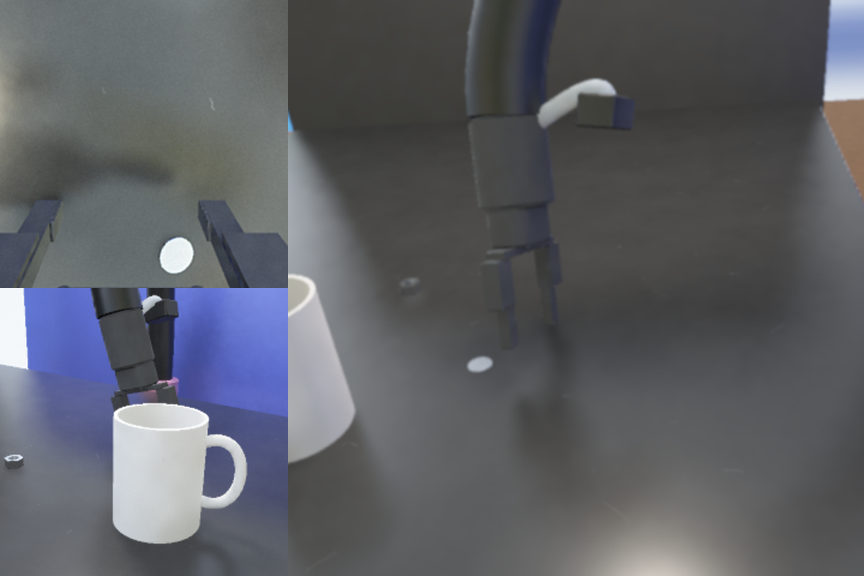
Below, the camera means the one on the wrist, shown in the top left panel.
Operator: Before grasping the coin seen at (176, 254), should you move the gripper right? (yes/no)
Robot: Yes
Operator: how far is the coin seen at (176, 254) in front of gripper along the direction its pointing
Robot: Roughly 18 millimeters.
